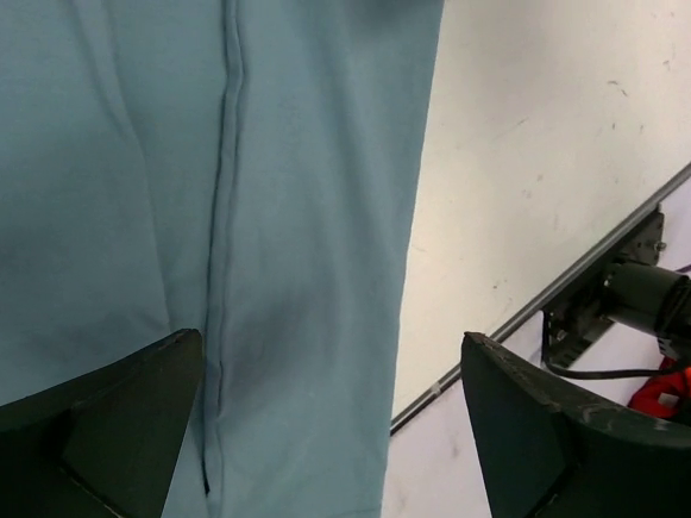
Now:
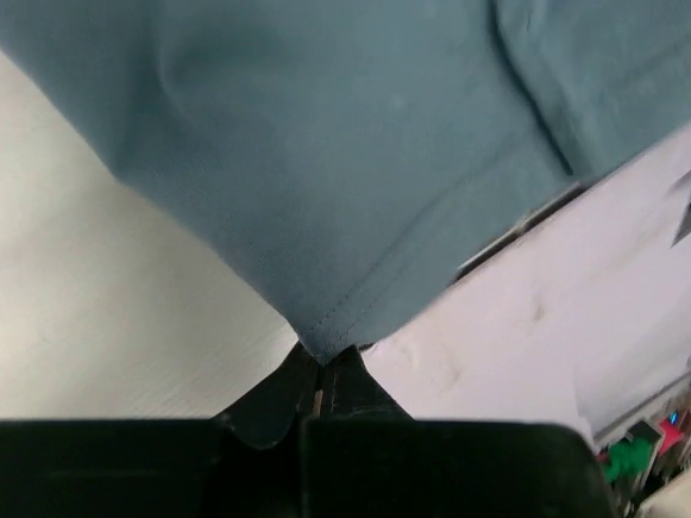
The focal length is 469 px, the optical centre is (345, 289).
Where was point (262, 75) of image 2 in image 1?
[304, 322]
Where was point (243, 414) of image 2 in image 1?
on the gripper
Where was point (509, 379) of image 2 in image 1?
[440, 508]
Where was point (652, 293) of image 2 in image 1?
hidden
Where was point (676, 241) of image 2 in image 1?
hidden
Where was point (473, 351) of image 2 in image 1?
[413, 483]
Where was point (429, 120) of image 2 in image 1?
[382, 336]
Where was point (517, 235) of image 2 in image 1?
[435, 396]
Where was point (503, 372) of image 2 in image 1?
[435, 501]
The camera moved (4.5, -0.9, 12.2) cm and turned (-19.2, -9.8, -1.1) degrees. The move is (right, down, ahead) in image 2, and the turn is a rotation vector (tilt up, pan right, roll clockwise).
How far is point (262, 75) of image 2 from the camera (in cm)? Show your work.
Same point in image 1: (304, 322)
Lens distortion: small
Without the rotation = (304, 322) rotated by (19.2, 9.8, 1.1) degrees = (386, 161)
Shift in x = 386 - 262 = 124 px
Pixels from centre = 386 - 345 = 41 px
Depth = (focal length · move right - pixels from centre · move ahead) / shift = (469 · 4.5 - 41 · 12.2) / 124 = (2110.5 - 500.2) / 124 = 1610.3 / 124 = 13.0 cm
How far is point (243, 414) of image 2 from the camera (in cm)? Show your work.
Same point in image 1: it moves with the camera, so can't triangulate
Depth by eye ≈ 8.1 cm
